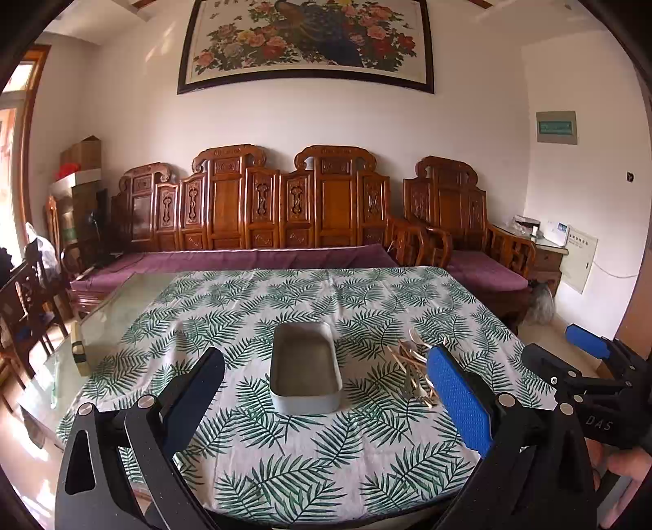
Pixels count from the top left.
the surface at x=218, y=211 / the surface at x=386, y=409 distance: 1.5 m
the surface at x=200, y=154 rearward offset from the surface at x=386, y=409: 1.0 m
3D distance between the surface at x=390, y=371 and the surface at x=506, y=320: 1.2 m
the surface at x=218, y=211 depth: 1.5 m
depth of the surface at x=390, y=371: 0.5 m
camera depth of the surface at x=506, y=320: 1.2 m
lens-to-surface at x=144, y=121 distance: 1.2 m
